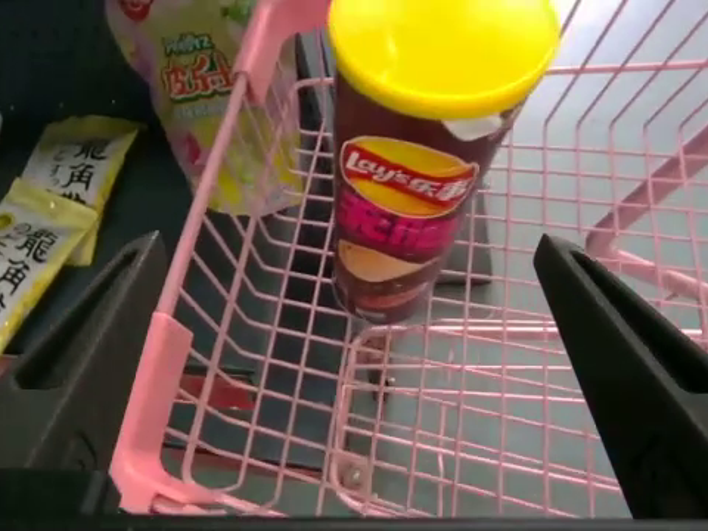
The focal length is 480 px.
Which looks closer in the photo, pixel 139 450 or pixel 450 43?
pixel 450 43

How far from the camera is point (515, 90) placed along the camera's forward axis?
0.133m

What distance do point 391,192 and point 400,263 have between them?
2.28 inches

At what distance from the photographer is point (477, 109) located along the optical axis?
134 millimetres

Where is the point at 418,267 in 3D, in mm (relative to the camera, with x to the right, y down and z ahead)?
(31, 2, 240)

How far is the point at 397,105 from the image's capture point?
0.136 meters

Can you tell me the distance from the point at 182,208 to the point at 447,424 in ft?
1.926

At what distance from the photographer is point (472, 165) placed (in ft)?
0.542

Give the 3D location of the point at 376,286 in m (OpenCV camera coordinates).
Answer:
(0.012, 0.012, 0.262)

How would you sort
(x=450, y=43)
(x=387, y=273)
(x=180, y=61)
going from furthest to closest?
(x=180, y=61), (x=387, y=273), (x=450, y=43)

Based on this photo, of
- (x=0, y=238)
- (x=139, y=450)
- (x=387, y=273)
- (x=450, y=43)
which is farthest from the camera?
(x=0, y=238)

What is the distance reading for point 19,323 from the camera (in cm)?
44.5

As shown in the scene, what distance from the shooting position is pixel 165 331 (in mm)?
201

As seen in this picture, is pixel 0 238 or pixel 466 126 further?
pixel 0 238

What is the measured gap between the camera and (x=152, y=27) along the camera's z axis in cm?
37.6

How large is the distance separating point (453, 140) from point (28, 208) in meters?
0.523

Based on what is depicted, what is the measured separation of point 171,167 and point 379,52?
44.3 centimetres

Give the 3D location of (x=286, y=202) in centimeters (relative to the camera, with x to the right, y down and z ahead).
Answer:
(-6.5, -5.9, 46.6)

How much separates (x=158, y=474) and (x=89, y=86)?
49.0 centimetres

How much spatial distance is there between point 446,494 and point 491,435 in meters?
0.123

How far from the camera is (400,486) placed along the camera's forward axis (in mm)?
822

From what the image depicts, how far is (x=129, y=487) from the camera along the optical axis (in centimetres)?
17.0

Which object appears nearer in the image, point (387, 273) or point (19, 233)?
point (387, 273)
